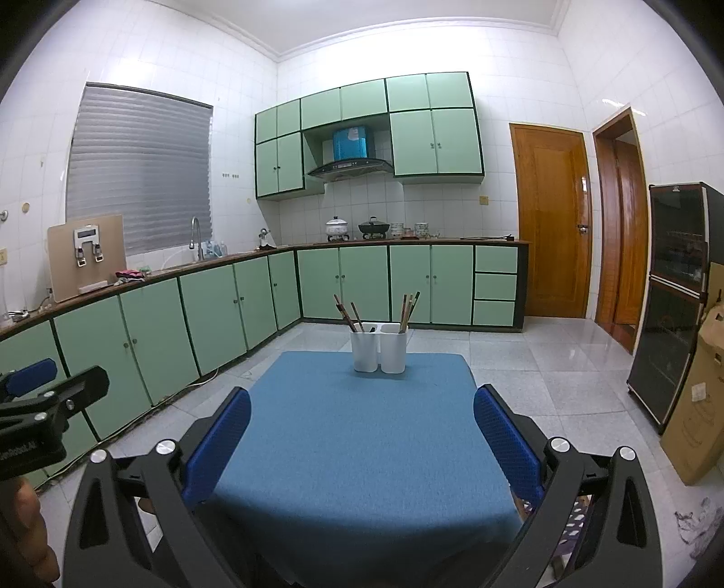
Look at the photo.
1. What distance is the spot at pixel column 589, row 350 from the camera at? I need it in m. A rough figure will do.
1.7
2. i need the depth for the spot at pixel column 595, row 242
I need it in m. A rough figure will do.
2.1
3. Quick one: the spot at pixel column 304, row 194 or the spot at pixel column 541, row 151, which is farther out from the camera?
spot at pixel column 304, row 194
